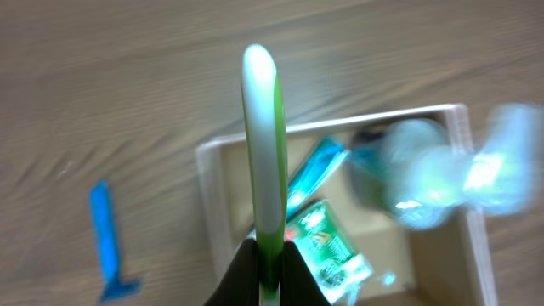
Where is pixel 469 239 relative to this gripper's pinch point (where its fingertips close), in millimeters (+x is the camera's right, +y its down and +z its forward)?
(152, 32, 115)

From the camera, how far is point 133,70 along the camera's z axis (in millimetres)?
295

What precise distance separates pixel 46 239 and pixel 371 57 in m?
0.398

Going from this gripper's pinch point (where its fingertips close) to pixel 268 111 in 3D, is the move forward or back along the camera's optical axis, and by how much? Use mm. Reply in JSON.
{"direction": "back", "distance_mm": 28}

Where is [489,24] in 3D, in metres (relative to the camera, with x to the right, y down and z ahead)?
(0.251, -0.152, 0.319)

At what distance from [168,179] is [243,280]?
0.818 feet

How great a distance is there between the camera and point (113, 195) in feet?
0.946

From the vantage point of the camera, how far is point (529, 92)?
1.041 feet

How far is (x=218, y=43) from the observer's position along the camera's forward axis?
0.989 ft

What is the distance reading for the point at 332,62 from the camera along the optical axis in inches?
12.10

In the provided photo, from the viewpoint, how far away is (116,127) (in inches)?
11.48

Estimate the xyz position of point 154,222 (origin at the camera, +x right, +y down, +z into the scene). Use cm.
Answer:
(-12.6, 7.1, 28.9)

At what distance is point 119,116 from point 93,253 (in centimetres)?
14.5

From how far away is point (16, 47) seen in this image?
290 mm

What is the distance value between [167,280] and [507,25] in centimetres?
47.8

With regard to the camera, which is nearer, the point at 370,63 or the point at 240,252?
the point at 240,252

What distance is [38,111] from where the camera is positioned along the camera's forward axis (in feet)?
0.945

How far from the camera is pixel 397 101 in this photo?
1.014 ft

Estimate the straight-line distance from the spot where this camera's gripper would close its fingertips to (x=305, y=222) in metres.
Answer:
0.181

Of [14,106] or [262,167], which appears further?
[14,106]

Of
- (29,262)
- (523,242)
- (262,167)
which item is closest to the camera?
(262,167)

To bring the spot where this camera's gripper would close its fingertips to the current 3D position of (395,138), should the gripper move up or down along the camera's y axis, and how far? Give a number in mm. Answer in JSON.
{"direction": "up", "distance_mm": 46}

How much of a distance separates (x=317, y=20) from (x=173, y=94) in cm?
17.9

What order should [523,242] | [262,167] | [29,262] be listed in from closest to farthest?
[262,167]
[29,262]
[523,242]

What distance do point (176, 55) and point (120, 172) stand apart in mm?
139

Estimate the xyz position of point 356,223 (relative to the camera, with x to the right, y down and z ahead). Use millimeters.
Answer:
(90, 75, 299)

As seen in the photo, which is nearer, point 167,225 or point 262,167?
point 262,167
